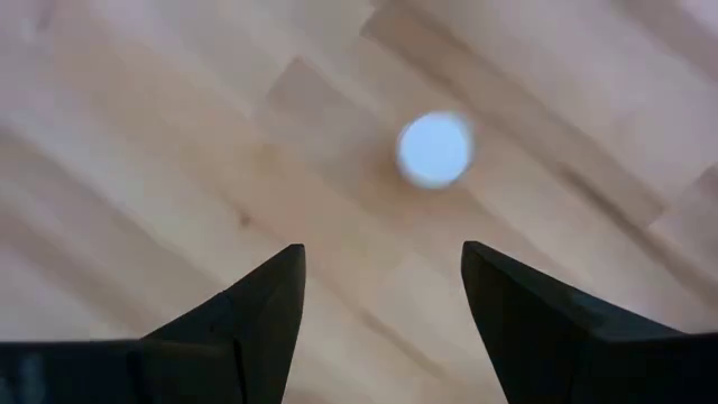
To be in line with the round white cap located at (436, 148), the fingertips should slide 19 millimetres to the right.
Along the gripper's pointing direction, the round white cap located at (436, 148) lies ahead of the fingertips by 38 millimetres.
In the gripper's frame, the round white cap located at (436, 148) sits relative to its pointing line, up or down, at 26 millimetres up.
